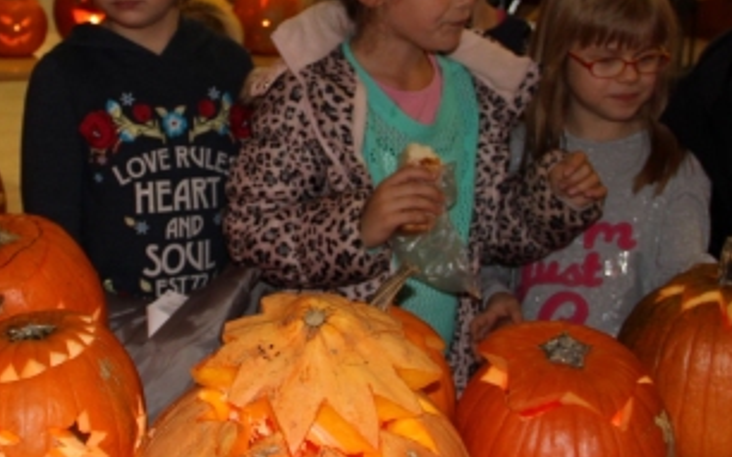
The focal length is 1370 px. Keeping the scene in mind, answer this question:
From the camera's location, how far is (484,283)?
2.51 meters

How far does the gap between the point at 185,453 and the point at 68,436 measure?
20 cm

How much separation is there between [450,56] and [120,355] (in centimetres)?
89

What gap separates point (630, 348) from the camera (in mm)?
2020

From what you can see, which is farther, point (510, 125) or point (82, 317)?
point (510, 125)

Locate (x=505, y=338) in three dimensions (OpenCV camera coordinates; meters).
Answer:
(0.18, 0.14, 1.85)

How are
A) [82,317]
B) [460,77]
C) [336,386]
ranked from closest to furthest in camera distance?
[336,386] < [82,317] < [460,77]

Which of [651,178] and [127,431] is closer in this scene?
[127,431]

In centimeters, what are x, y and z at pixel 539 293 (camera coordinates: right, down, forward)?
(31, 12, 254)

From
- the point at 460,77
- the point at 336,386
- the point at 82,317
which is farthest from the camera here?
the point at 460,77

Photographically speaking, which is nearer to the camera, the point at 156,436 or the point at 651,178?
the point at 156,436

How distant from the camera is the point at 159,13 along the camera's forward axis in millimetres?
2384

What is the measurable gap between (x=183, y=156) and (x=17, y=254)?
52 cm

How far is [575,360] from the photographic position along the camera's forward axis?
1767 mm

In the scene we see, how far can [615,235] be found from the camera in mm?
2505

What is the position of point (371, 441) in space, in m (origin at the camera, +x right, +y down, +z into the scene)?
(0.00, 0.22, 1.42)

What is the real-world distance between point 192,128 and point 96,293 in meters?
0.50

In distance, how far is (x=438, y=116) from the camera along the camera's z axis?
2.28m

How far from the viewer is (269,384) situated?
143 cm

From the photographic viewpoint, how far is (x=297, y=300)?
5.02 ft

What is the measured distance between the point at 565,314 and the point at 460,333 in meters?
0.23

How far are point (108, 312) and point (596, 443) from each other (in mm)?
782

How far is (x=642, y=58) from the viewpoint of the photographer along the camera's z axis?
7.99ft
